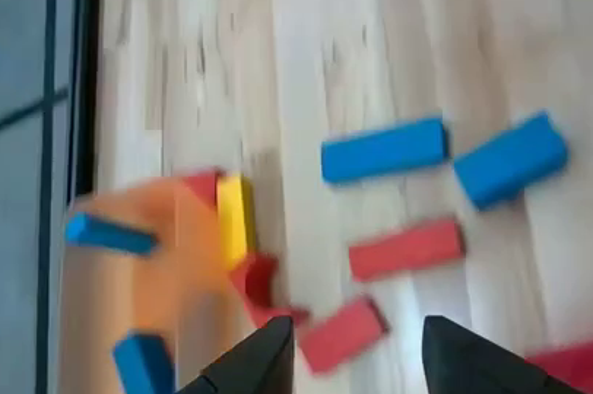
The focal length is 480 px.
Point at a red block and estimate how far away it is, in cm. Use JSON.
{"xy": [425, 245], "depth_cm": 30.6}
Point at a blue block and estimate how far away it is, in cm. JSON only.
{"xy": [399, 149], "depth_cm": 32.7}
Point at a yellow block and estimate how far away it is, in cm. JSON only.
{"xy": [234, 188], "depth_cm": 38.7}
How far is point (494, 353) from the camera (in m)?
0.084
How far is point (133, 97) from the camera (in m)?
0.487
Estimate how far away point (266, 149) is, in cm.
39.8
